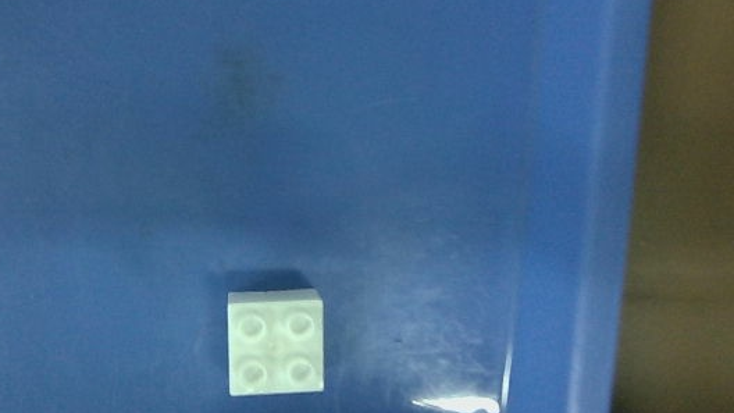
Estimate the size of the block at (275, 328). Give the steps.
Real size ≈ 3.4 cm
Endpoints: (274, 290), (278, 392)
Size in pixels = sqrt((278 - 274)^2 + (392 - 290)^2) = 102 px
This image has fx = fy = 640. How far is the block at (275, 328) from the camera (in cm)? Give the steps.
Distance from the camera = focal length * real size / size in pixels = 640 * 3.4 / 102 = 21.3 cm
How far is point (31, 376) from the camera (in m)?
0.23
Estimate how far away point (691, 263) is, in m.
0.25
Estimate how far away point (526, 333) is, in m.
0.24
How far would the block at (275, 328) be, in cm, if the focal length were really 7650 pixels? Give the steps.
Distance from the camera = focal length * real size / size in pixels = 7650 * 3.4 / 102 = 255.0 cm
